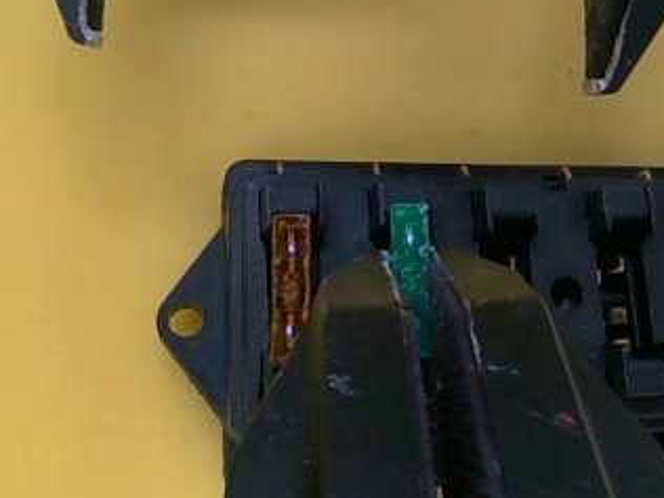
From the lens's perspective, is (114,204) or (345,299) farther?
(114,204)

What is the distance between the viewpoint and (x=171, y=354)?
4.96 inches

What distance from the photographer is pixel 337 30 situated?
0.142 m

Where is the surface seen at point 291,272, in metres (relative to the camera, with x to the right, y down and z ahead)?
(-0.006, 0.003, 0.118)

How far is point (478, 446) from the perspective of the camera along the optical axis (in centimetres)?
6.5

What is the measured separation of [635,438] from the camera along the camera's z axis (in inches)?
2.60

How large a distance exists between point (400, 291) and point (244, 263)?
41mm

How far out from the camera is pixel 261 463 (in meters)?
0.065

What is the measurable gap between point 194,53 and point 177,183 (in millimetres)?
22

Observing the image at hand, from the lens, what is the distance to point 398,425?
2.58 inches

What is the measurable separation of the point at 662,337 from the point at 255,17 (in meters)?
0.083

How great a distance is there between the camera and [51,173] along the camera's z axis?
0.421 ft

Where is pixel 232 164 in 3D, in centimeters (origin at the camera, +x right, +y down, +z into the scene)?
(-1.6, -1.3, 13.2)

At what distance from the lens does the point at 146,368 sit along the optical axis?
12.5 cm

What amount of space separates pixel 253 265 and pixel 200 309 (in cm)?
1.2

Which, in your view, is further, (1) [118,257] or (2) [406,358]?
(1) [118,257]

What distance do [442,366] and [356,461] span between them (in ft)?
0.055

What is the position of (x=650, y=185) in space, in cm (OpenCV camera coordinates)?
(5.0, -1.0, 12.9)

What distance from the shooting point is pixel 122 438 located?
0.123 meters

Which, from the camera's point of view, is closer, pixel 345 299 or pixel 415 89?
pixel 345 299
